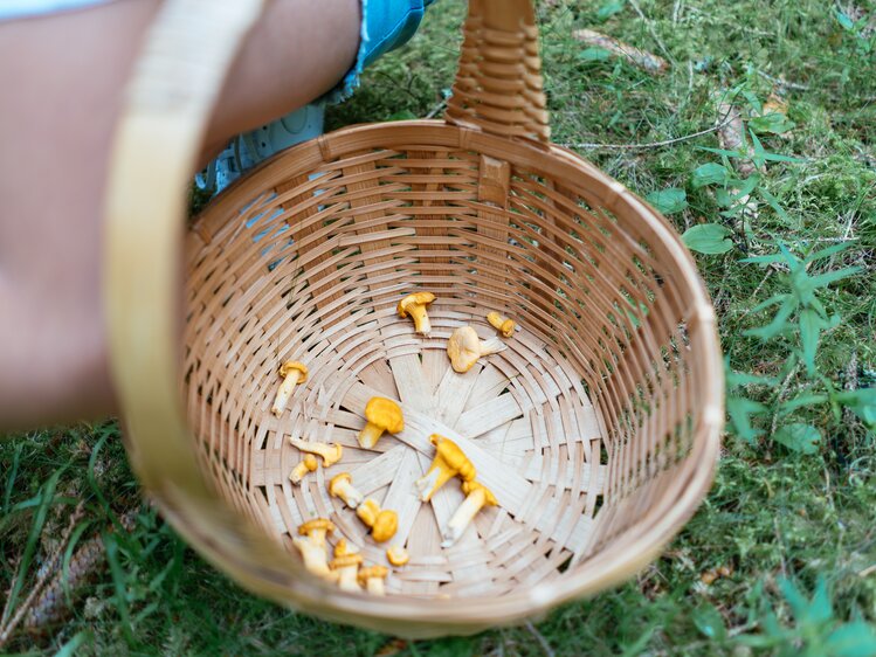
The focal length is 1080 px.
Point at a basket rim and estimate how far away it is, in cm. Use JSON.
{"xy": [632, 536], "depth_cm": 59.8}
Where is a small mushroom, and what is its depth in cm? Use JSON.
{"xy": [445, 467], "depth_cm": 72.5}
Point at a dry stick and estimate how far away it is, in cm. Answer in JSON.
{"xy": [653, 143], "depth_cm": 90.4}
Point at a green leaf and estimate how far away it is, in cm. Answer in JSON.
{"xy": [809, 336], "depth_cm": 70.4}
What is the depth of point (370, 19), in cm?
73.8
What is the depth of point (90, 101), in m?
0.587
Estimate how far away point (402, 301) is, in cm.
80.9
